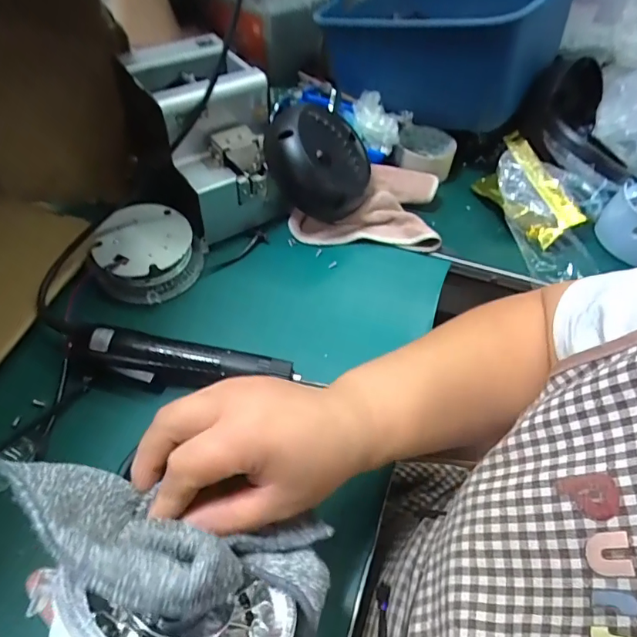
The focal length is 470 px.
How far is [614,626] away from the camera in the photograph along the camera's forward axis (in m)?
0.198

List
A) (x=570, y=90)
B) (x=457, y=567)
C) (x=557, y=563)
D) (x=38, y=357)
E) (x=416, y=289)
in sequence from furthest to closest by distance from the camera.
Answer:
(x=570, y=90) > (x=416, y=289) > (x=38, y=357) > (x=457, y=567) > (x=557, y=563)

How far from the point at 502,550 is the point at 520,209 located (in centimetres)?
41.5

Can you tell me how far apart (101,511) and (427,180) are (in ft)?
1.680

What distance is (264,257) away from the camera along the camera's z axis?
56.2 cm

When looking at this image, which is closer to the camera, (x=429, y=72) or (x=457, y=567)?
(x=457, y=567)

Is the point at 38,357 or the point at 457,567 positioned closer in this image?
the point at 457,567

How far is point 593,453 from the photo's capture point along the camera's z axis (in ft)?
0.815

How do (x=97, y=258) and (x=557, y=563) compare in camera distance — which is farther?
(x=97, y=258)

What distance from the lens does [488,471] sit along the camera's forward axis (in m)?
0.295

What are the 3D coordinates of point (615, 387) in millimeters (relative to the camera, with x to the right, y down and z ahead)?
(157, 36, 250)

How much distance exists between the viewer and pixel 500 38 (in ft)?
1.917

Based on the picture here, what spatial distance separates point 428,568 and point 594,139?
24.56 inches

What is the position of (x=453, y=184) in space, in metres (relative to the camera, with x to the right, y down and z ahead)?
(0.180, -0.178, 0.628)

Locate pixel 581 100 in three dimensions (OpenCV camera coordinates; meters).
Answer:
(0.383, -0.317, 0.688)

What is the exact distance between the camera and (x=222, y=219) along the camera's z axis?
0.510 meters

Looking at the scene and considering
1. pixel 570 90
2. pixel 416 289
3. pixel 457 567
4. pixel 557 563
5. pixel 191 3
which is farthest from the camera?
pixel 191 3

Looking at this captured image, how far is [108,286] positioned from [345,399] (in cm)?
32.4

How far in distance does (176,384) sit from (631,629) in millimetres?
354

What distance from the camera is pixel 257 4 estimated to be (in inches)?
26.18

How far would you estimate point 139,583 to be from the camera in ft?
0.638

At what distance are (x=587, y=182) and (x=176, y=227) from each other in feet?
1.671

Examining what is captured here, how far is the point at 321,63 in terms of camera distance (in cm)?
73.6
